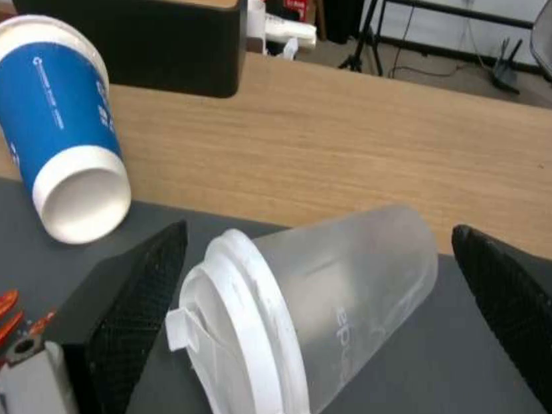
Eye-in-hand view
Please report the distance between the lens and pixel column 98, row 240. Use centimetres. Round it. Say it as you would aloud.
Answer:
twenty-five centimetres
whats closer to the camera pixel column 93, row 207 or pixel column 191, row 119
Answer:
pixel column 93, row 207
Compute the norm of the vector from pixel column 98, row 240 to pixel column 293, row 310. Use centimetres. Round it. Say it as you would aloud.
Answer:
eighteen centimetres
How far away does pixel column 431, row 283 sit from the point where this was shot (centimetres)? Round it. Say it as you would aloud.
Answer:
twenty-one centimetres
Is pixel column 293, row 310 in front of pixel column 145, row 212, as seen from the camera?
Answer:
yes
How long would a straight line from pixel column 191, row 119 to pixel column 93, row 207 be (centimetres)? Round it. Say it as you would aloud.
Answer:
fifteen centimetres
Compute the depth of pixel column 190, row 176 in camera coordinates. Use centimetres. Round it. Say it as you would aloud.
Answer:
thirty centimetres
